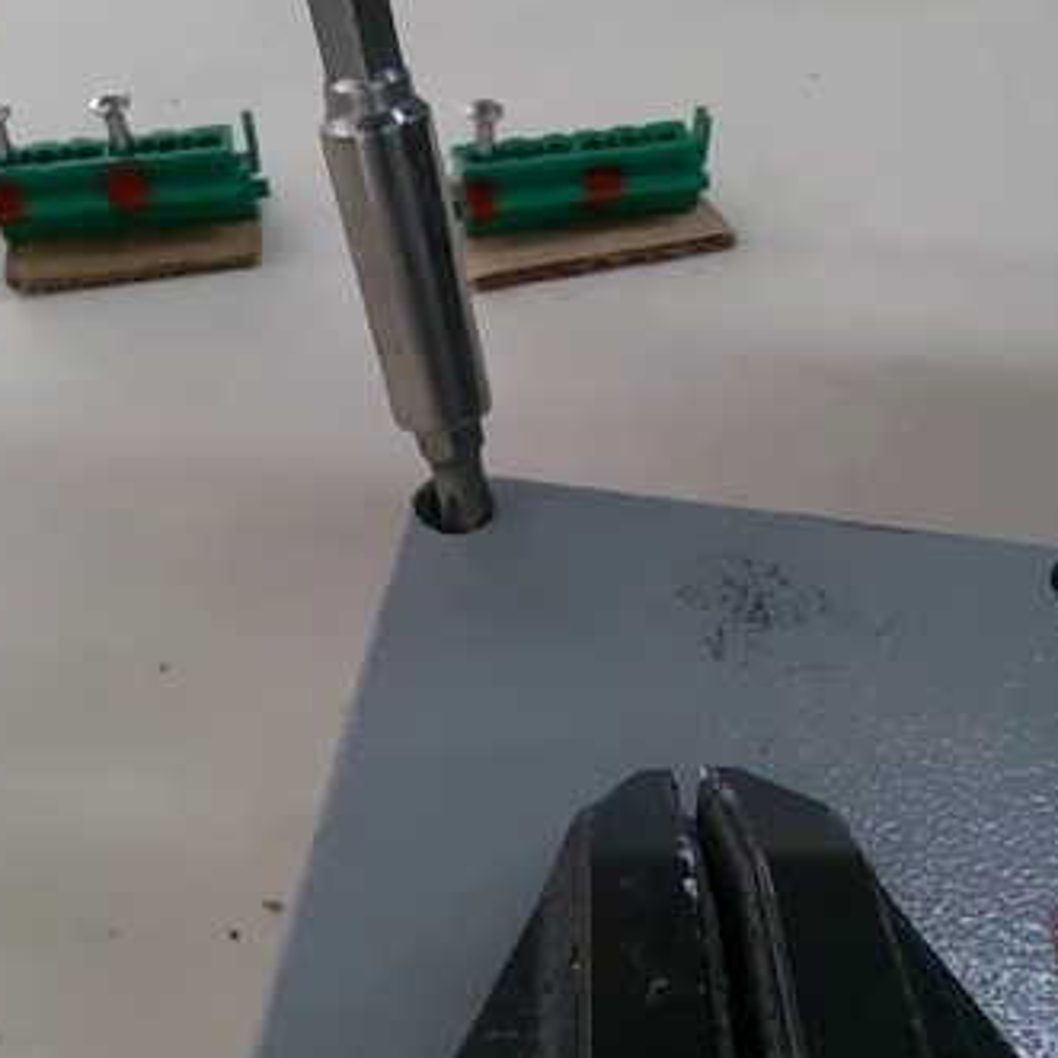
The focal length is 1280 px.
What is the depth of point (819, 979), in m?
0.07
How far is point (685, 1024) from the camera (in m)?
0.07
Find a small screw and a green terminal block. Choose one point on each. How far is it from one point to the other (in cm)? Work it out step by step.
Small screw: at (110, 107), depth: about 21.1 cm
Green terminal block: at (608, 171), depth: about 22.8 cm
Offset across the image: about 8.4 cm
Depth offset = 22.8 - 21.1 = 1.7 cm
Distance = sqrt(offset across the image^2 + depth offset^2) = sqrt(8.4^2 + 1.7^2) = 8.6 cm
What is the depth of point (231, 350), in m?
0.22
